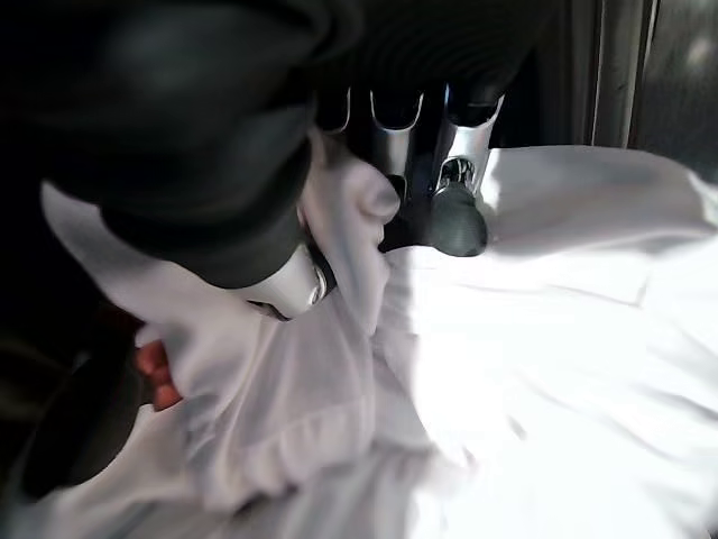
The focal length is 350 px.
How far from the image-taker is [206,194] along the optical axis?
62 mm

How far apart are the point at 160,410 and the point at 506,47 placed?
0.424 ft

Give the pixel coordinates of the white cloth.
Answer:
(539, 338)

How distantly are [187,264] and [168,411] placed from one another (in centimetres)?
6.1

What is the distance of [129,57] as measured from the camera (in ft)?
0.140

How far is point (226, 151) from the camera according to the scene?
0.057 meters

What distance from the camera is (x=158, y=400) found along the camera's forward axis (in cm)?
11.1

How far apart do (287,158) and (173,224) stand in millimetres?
26

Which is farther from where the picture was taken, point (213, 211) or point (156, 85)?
point (213, 211)

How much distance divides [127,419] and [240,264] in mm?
70

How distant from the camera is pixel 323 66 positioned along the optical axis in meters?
0.064

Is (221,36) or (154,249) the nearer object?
(221,36)

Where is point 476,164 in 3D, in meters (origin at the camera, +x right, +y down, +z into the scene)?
(0.035, -0.032, 0.092)

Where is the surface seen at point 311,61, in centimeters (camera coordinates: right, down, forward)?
(-0.5, -3.9, 6.1)

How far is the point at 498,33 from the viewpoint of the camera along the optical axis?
63mm

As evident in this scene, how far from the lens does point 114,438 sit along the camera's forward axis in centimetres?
10.8

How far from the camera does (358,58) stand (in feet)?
0.207
